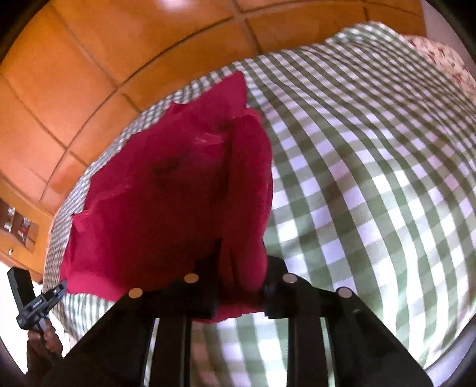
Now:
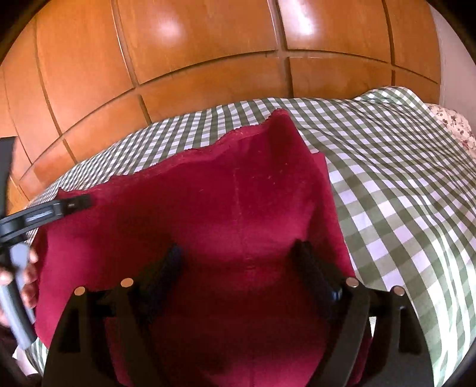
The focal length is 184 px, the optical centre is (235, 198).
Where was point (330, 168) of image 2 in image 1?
[276, 119]
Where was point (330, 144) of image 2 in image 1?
[283, 95]
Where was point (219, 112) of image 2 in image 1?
[194, 87]
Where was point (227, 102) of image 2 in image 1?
[200, 77]
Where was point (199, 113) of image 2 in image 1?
[178, 92]
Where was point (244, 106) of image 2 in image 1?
[213, 76]
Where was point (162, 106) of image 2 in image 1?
[146, 96]
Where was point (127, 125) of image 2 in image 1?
[122, 120]
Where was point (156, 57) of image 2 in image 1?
[126, 58]
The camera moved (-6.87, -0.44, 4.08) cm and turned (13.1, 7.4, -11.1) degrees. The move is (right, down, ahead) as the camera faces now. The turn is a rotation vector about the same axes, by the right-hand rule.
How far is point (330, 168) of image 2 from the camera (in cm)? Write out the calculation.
Match in image 1: (276, 119)
Lens distortion: too large to triangulate
Estimated depth ~ 17.9 cm
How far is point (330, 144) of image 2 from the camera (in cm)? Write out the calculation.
Match in image 1: (283, 95)
Lens distortion: too large to triangulate
Estimated depth ~ 21.4 cm
